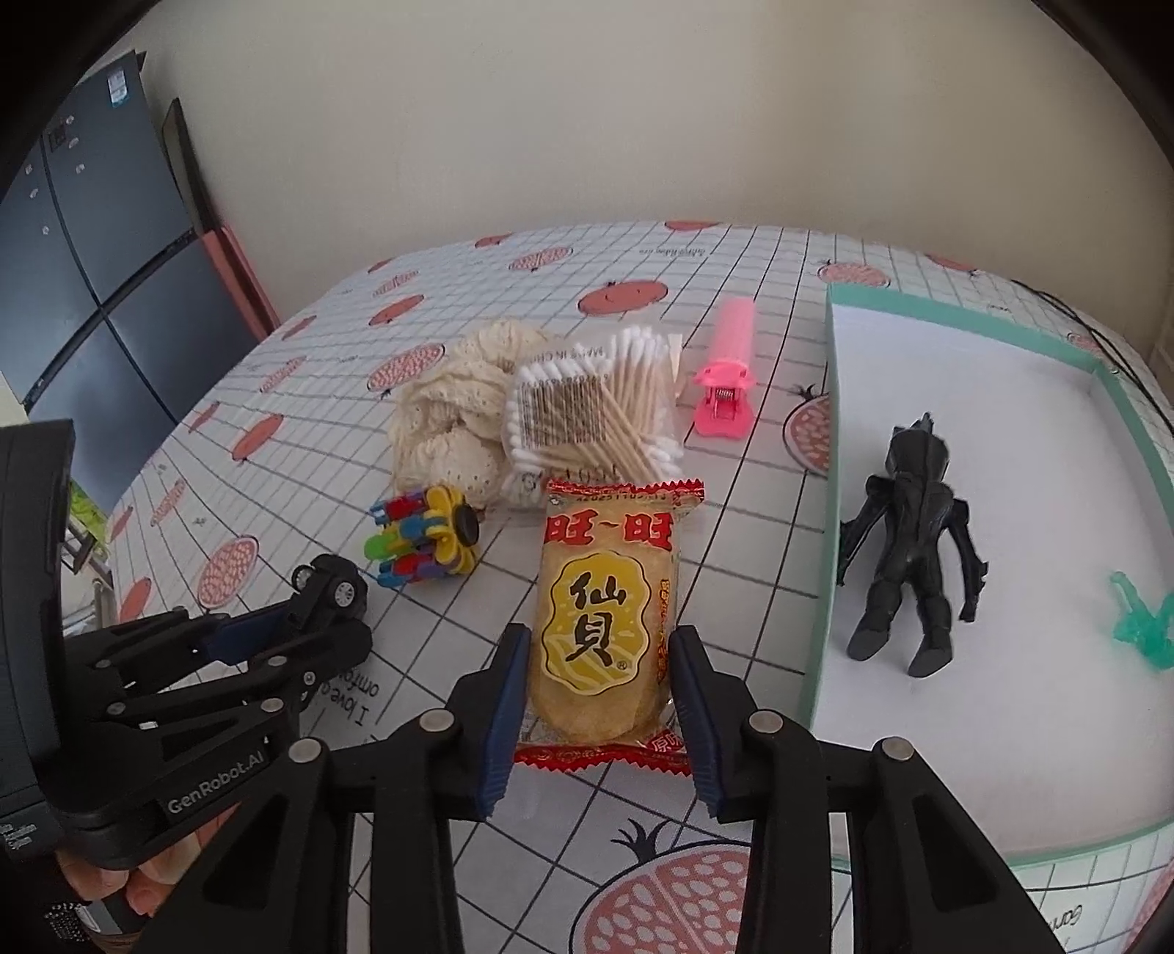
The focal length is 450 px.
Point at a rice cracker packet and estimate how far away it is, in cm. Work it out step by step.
Pixel: (605, 617)
Edge pixels: (535, 619), (672, 627)
Size in the image = sqrt((672 - 535)^2 + (627 - 619)^2) = 137 px
True size ≈ 3.5 cm
Depth = focal length * true size / size in the image = 450 * 3.5 / 137 = 11.5 cm
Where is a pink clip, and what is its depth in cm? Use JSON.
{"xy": [723, 415], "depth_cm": 19.7}
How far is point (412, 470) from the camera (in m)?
0.19
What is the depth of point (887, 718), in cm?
10.8
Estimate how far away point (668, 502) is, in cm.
13.3
